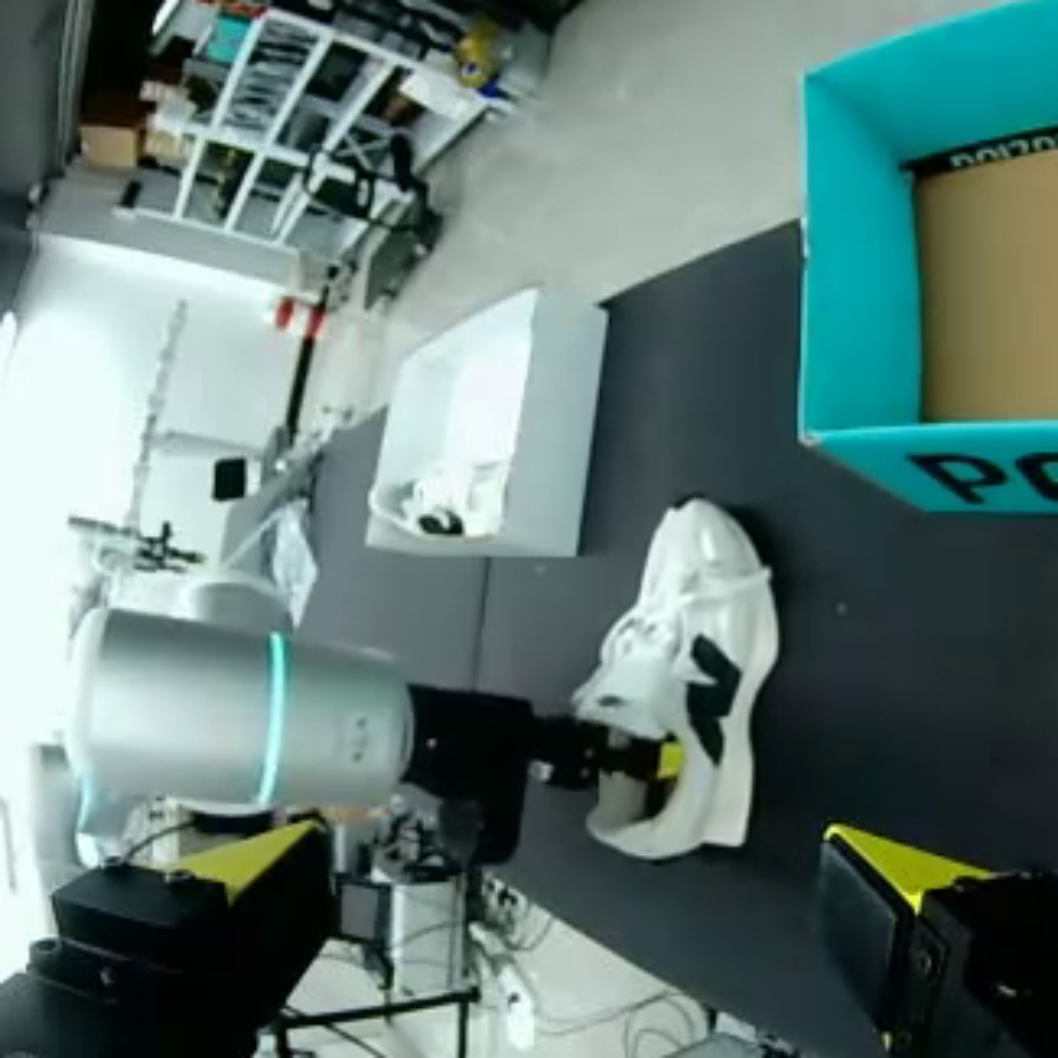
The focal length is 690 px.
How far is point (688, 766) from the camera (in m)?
0.491
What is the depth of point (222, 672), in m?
0.316
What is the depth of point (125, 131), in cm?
303.6
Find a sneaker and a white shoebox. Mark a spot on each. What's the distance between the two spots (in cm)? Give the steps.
Sneaker: at (691, 649), depth ≈ 50.5 cm
White shoebox: at (496, 398), depth ≈ 89.4 cm
Offset across the image ≈ 36.0 cm
Depth offset = 89.4 - 50.5 = 38.9 cm
Distance = √(offset across the image² + depth offset²) = √(36.0² + 38.9²) = 53.0 cm
